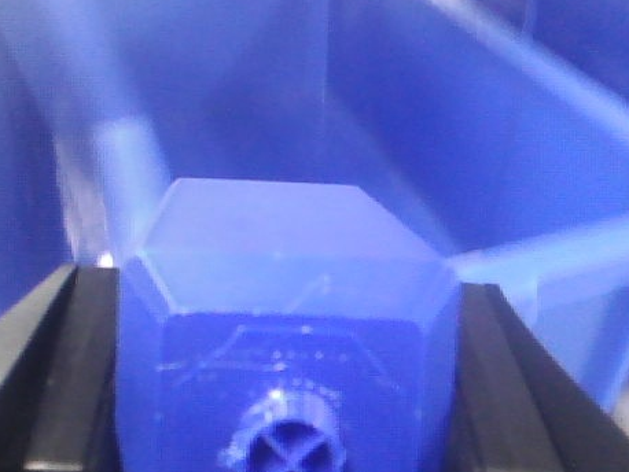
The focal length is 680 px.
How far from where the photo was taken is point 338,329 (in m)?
0.08

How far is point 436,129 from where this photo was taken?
514 millimetres

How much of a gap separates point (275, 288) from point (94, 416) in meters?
0.03

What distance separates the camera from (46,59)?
1.947ft

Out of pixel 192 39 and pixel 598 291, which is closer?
pixel 598 291

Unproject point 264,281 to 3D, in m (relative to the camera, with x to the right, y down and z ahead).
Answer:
(-0.006, 0.005, 0.081)

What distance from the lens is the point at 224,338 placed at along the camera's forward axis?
0.08 metres

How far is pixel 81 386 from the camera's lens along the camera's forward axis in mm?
88

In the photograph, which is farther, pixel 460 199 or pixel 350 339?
pixel 460 199

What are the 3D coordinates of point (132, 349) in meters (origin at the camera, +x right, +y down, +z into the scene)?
(-0.022, 0.014, 0.082)

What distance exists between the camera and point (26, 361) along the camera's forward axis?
0.278ft

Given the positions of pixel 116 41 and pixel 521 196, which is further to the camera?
pixel 116 41

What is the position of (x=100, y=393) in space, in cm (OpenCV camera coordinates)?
(-2.7, 2.0, 8.8)

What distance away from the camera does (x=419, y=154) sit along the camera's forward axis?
21.63 inches

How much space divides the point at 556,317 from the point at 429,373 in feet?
0.80

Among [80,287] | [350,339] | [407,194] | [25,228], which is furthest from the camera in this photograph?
[407,194]

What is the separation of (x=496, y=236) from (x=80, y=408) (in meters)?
0.41

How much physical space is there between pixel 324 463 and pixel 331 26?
2.070 feet

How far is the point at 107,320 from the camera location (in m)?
0.10

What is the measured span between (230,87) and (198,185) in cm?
58.4

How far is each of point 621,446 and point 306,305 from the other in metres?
0.04

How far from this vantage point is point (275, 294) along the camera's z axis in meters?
0.08

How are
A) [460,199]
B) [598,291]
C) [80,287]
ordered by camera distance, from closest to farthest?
[80,287], [598,291], [460,199]
